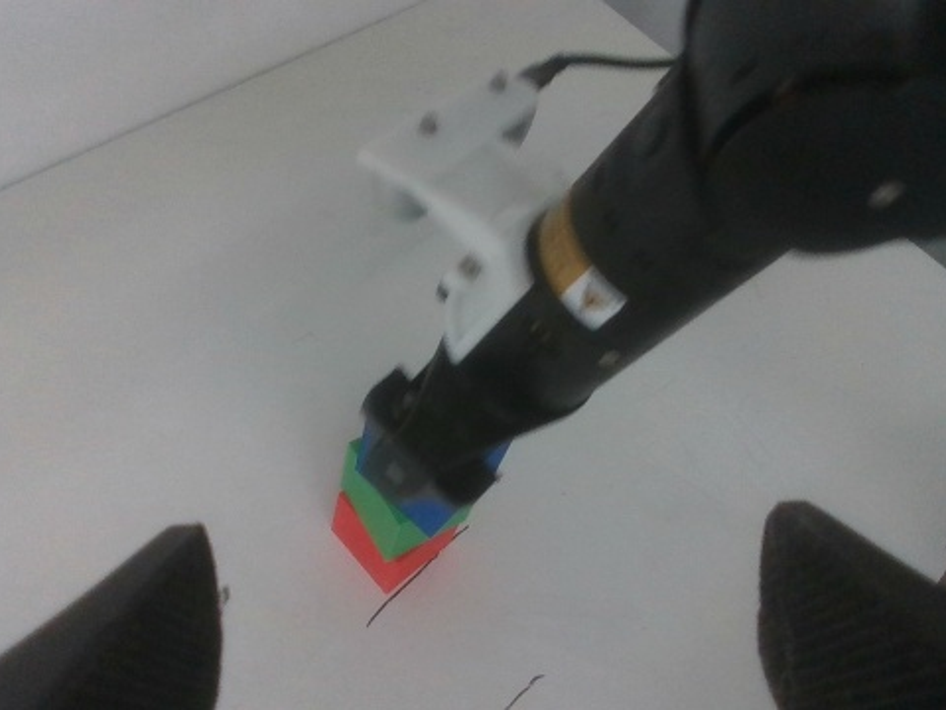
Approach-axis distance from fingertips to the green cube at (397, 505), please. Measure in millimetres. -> Something like 268 mm.
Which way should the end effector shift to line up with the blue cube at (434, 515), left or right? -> I'm going with left.
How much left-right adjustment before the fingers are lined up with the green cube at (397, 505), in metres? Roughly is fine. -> My estimate is 0.04 m left.
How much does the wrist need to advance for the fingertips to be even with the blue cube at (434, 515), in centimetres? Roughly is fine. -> Close to 27 cm.
